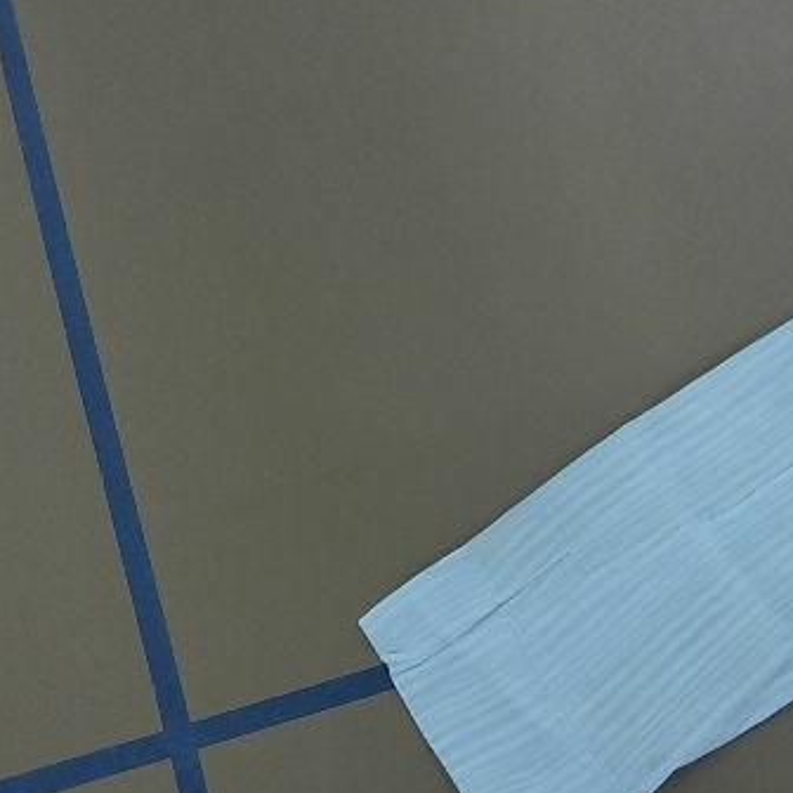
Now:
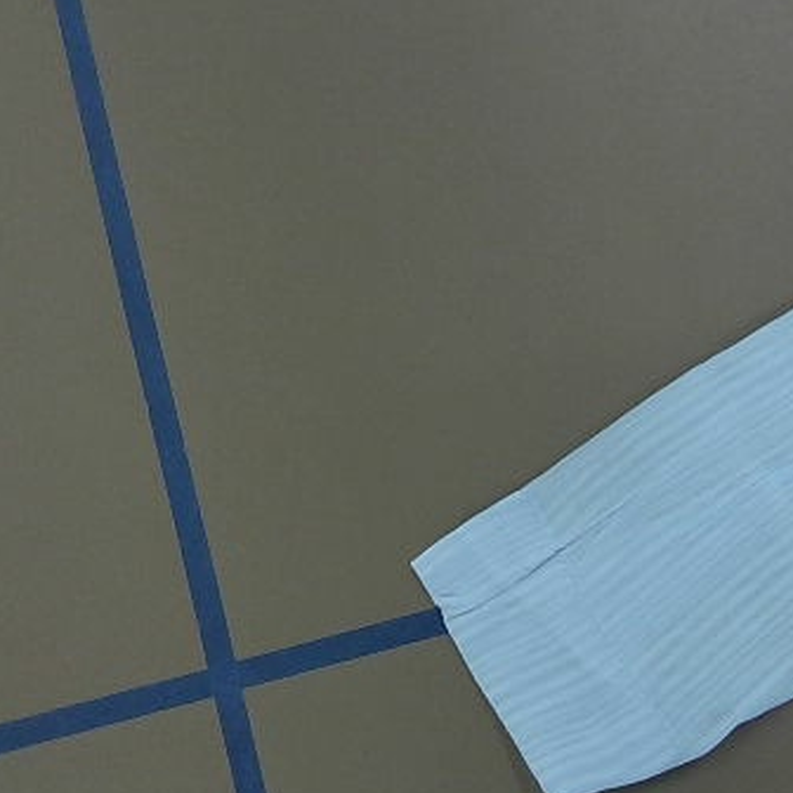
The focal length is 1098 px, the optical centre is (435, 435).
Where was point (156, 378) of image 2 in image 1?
[110, 451]
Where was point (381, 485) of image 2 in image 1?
[327, 546]
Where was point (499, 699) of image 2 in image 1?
[445, 752]
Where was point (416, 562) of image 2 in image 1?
[363, 621]
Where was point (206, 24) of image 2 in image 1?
[152, 110]
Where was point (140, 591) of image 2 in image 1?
[97, 657]
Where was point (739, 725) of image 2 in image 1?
[678, 769]
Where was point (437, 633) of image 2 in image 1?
[385, 689]
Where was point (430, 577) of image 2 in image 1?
[377, 634]
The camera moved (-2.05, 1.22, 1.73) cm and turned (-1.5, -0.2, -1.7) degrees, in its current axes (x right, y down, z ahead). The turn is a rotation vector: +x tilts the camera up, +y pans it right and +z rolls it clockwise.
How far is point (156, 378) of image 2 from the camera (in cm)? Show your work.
In image 1: (110, 451)
Lens distortion: small
With the camera's turn undone = (110, 451) rotated by (1.5, 0.2, 1.7) degrees = (114, 413)
Shift in x = 114 - 156 = -42 px
Pixels from centre = 114 - 435 = -321 px
Depth = (focal length * move right - pixels from centre * move ahead) / shift = (1098 * (-2.05) - (-321) * 1.73) / (-42) = (-2250.9 - (-555.33)) / (-42) = -1695.57 / (-42) = 40.4 cm
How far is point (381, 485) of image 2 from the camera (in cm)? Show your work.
In image 1: (327, 546)
Lens distortion: small
With the camera's turn undone = (327, 546) rotated by (1.5, 0.2, 1.7) degrees = (328, 514)
Shift in x = 328 - 381 = -53 px
Pixels from centre = 328 - 435 = -107 px
Depth = (focal length * move right - pixels from centre * move ahead) / shift = (1098 * (-2.05) - (-107) * 1.73) / (-53) = (-2250.9 - (-185.11)) / (-53) = -2065.79 / (-53) = 39.0 cm
